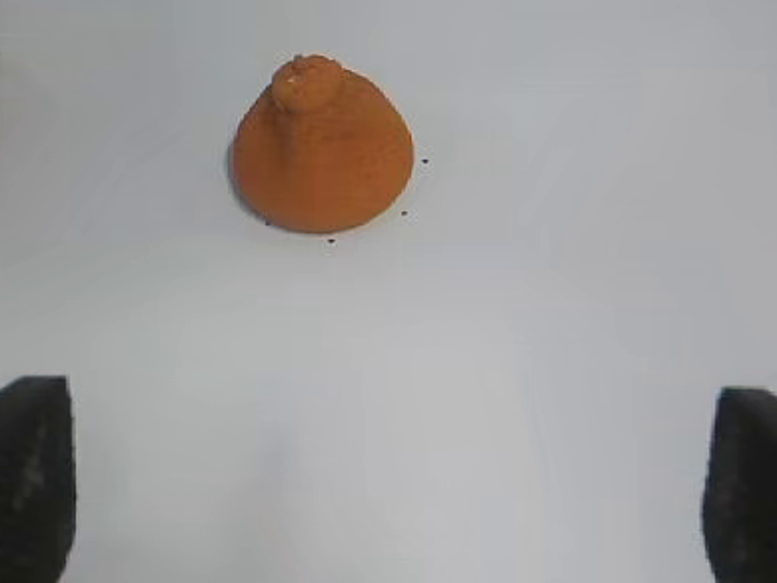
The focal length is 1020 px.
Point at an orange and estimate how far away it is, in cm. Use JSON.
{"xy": [322, 148], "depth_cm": 54.3}
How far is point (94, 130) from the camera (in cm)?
61.9
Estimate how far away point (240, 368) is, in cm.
49.4
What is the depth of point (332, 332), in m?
0.508
